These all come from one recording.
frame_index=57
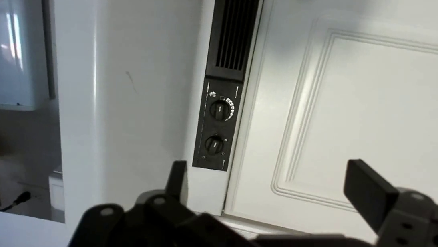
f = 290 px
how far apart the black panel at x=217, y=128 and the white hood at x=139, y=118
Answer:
It comes to 123 mm.
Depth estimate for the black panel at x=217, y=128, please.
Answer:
The camera is 394 mm from the black panel at x=217, y=128.
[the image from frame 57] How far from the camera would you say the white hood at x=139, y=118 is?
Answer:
Somewhere near 301 mm.
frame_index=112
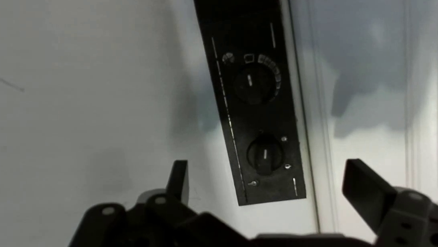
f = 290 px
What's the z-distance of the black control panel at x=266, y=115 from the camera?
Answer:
Roughly 197 mm from the viewpoint.
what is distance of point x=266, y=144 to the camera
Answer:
201 mm, roughly.
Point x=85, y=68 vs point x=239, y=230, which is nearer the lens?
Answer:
The nearer one is point x=85, y=68.
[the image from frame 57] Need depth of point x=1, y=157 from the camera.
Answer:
Maybe 871 mm.
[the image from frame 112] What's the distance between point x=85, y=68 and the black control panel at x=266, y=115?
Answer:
It comes to 113 mm.
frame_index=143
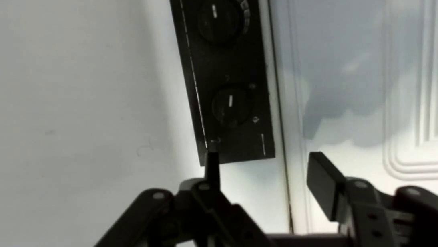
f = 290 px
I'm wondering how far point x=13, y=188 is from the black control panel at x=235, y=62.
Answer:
Close to 126 mm.
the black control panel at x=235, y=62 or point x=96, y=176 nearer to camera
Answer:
Point x=96, y=176 is nearer.
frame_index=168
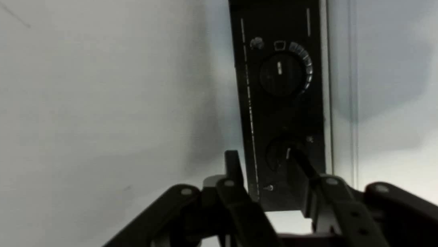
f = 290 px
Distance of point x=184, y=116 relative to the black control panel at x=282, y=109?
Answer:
~61 mm
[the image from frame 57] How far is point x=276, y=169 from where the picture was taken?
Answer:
418 mm or so.
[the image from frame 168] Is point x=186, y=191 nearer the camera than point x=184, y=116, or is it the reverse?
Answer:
Point x=186, y=191, I think.
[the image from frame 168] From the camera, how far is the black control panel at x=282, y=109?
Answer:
Approximately 178 mm.
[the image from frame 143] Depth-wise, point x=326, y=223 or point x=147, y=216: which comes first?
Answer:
Point x=147, y=216 is nearer the lens.
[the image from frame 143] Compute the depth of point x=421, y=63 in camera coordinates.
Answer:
Looks like 169 mm.
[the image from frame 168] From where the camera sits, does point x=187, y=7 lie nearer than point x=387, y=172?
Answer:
yes
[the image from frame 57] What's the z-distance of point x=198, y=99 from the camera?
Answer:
381 mm from the camera.
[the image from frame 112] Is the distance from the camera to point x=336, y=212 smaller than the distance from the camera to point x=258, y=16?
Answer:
no
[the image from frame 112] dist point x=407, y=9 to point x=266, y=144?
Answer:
It comes to 113 mm.
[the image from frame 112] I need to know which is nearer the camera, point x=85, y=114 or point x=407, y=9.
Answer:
Should be point x=85, y=114.
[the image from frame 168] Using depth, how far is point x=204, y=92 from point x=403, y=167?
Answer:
129 mm or so.
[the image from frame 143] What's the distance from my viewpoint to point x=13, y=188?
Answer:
Close to 111 mm.
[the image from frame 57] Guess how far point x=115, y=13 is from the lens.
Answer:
I'd say 237 mm.
